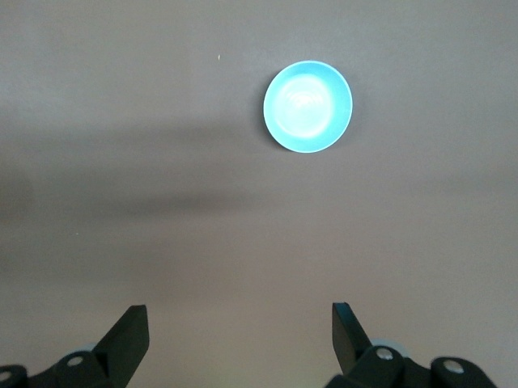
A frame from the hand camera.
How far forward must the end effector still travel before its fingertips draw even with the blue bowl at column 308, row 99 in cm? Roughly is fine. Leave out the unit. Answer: 30
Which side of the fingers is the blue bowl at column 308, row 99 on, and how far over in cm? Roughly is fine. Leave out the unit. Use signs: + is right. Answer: 8
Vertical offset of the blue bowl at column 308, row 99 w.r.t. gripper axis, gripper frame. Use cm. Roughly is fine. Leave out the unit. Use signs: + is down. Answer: -16
